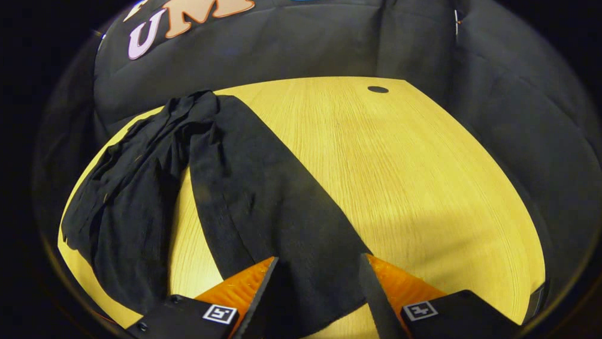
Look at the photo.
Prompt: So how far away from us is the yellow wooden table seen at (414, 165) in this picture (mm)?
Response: 214 mm

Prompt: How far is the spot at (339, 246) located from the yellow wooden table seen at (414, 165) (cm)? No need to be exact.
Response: 15 cm

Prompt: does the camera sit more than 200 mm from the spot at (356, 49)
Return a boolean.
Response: True

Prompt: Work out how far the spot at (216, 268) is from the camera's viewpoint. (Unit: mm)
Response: 138 mm

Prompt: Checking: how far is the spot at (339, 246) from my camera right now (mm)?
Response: 144 mm

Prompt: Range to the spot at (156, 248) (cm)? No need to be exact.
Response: 15 cm

